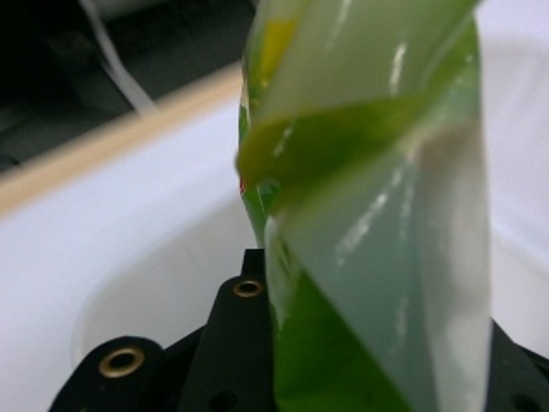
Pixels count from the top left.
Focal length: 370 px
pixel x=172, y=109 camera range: 12.5 in.
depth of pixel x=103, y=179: 10.7 in.
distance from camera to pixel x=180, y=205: 9.9 in.
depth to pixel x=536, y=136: 10.5 in.
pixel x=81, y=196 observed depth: 10.4 in.
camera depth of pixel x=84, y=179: 10.7 in.
